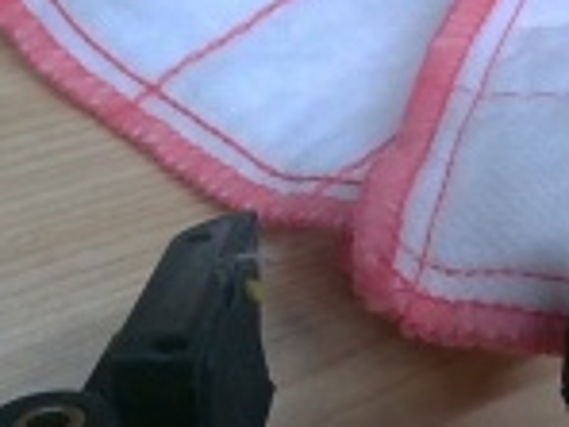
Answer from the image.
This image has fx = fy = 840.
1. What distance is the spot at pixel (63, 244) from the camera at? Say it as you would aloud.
One hundred forty-five millimetres.
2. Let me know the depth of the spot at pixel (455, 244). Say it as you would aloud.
One hundred twenty-eight millimetres.
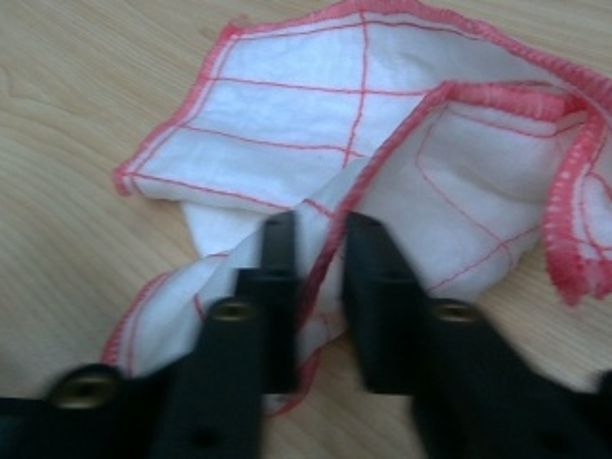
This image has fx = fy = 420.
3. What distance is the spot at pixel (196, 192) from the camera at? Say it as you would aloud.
One hundred seventy-six millimetres.
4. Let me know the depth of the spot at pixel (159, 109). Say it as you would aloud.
Two hundred twenty-six millimetres.
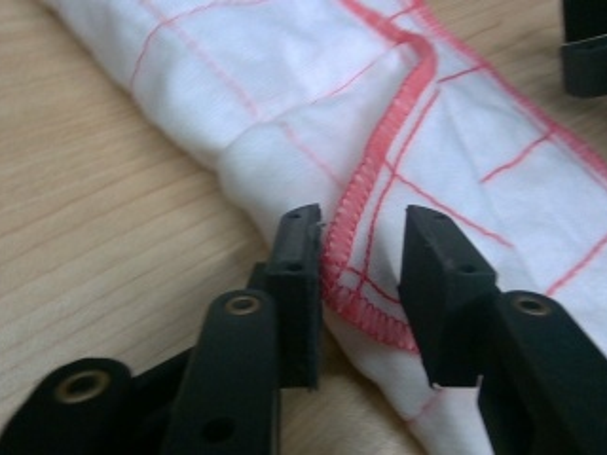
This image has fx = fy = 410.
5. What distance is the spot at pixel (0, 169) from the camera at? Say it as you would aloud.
One hundred twenty-seven millimetres.
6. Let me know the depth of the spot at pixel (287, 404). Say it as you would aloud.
One hundred seven millimetres.
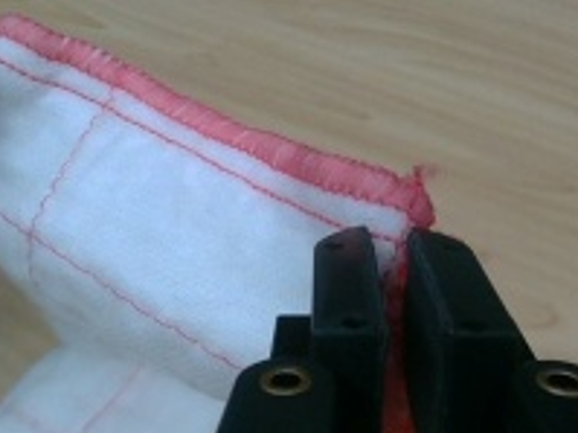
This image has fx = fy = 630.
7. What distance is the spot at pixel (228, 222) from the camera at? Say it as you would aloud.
One hundred eleven millimetres.
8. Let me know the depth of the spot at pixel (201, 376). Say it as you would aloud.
One hundred twelve millimetres.
